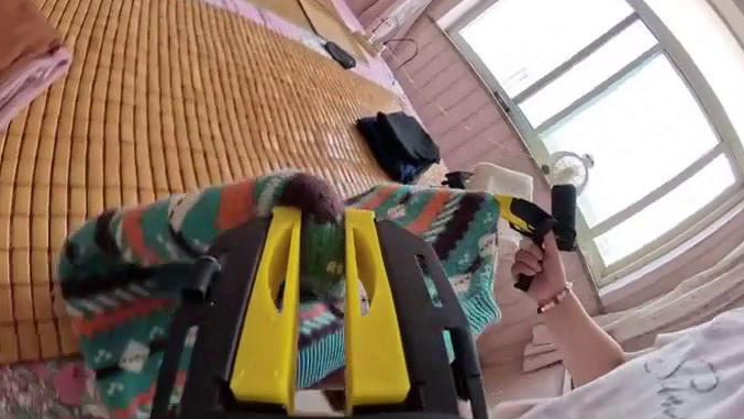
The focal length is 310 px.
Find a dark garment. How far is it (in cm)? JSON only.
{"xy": [398, 144], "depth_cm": 83.7}
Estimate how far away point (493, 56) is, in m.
1.713
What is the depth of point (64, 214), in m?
0.261
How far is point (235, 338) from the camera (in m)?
0.070
